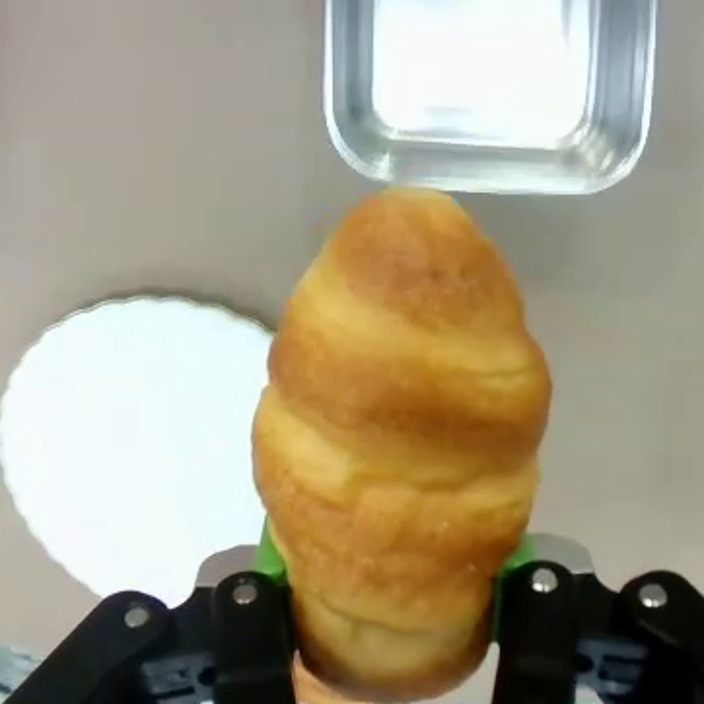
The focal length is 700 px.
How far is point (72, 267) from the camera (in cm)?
35.2
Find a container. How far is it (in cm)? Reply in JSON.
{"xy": [489, 55], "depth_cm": 29.8}
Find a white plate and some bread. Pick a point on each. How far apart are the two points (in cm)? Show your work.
White plate: pixel (127, 413), depth: about 36.9 cm
Bread: pixel (403, 409), depth: about 9.6 cm
Difference across the image: about 14.0 cm
Depth difference = 36.9 - 9.6 = 27.3 cm
Total distance = sqrt(difference across the image^2 + depth difference^2) = sqrt(14.0^2 + 27.3^2) = 30.7 cm
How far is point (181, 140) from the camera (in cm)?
32.5
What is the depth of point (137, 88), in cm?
31.8
